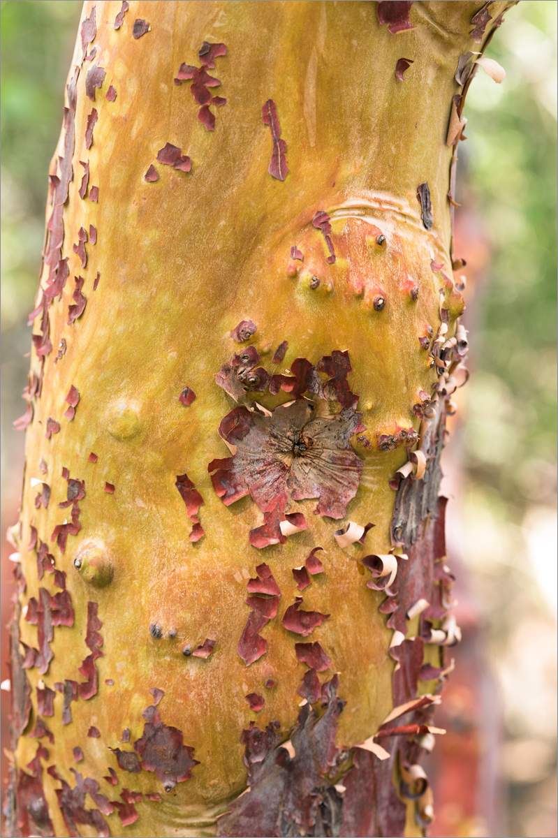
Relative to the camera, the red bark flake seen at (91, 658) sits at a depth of 17 in.
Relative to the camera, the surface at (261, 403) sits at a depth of 17 in.
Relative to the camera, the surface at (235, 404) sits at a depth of 17 in.
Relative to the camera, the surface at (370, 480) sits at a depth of 17 in.
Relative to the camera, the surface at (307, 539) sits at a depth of 17 in.
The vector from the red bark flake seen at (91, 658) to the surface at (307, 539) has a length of 4 in.
